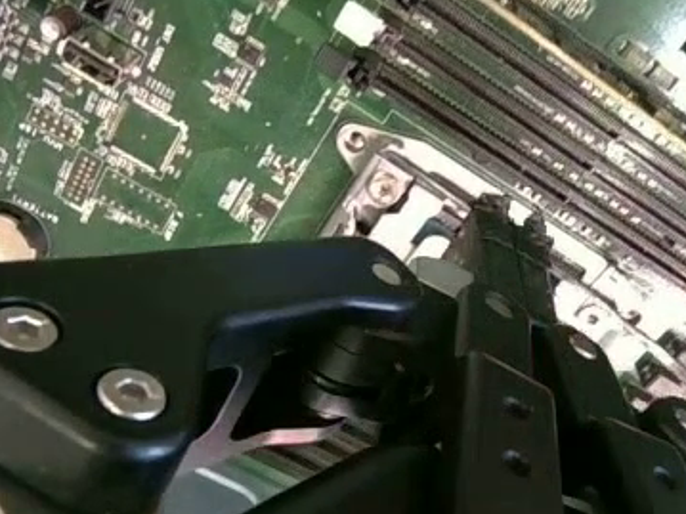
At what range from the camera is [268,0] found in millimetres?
184

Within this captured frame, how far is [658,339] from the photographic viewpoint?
21.4 cm

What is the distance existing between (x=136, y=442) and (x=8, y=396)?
0.01 m

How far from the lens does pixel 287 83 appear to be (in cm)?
19.3

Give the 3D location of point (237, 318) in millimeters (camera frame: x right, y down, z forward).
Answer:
(-12, 7, 92)

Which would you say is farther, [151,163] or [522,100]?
[151,163]

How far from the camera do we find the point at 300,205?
208mm

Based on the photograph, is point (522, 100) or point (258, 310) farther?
point (522, 100)

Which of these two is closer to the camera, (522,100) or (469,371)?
(469,371)

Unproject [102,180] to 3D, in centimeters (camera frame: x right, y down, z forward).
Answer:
(-6.3, -2.0, 21.2)

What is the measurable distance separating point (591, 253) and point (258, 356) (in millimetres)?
132

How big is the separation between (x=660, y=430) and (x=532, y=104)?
10.1 centimetres

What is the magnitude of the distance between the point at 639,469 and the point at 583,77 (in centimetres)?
12.0

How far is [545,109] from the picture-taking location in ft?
0.61

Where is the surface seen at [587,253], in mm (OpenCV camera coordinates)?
(67, -1, 203)

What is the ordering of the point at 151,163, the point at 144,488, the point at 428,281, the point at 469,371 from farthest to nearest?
the point at 151,163 > the point at 428,281 > the point at 469,371 > the point at 144,488

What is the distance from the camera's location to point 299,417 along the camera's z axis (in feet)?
0.35

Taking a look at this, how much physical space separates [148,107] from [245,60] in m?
0.03

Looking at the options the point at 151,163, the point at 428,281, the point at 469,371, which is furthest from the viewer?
the point at 151,163

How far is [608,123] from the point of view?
18.4 cm

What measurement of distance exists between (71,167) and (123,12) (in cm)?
4.5

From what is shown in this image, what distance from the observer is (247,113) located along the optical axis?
19.8 centimetres

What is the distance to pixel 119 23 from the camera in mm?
192
